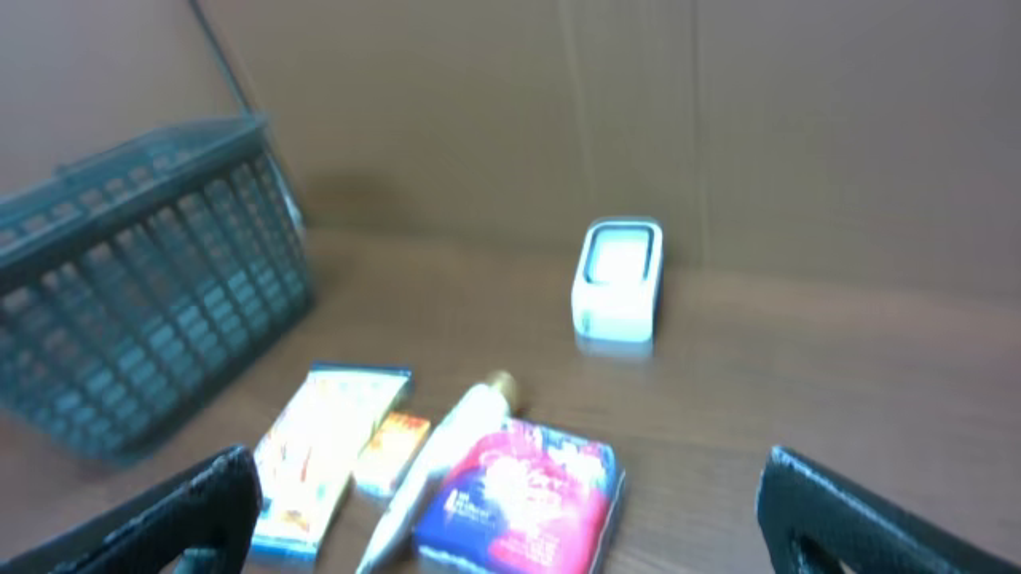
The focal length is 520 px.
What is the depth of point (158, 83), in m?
0.896
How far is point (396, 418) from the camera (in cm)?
52.8
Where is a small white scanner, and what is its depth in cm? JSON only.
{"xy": [618, 276], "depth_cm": 56.7}
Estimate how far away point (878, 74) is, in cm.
45.6
